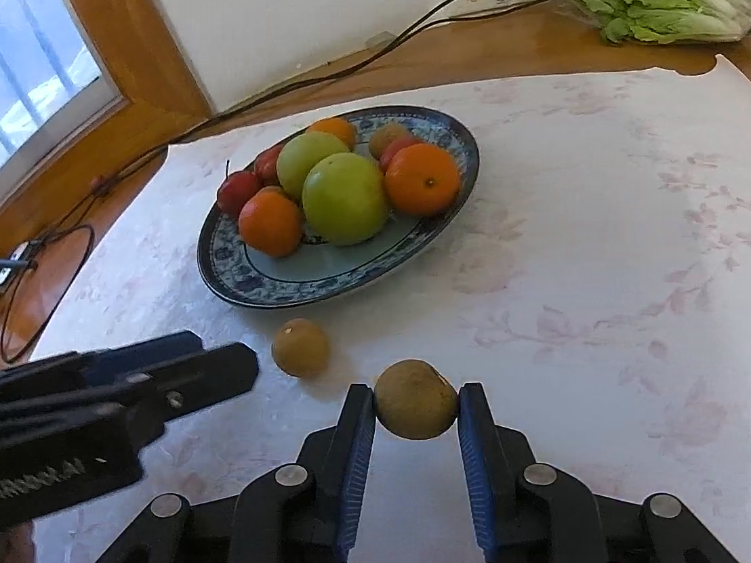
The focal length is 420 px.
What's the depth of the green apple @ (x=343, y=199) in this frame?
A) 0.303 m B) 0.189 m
B
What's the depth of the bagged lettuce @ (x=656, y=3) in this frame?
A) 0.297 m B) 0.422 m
A
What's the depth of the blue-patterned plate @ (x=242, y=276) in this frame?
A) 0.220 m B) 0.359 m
A
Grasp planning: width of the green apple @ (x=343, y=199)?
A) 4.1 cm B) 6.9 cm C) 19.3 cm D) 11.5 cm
A
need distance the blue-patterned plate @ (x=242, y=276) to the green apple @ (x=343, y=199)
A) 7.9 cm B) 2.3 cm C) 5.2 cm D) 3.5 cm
A
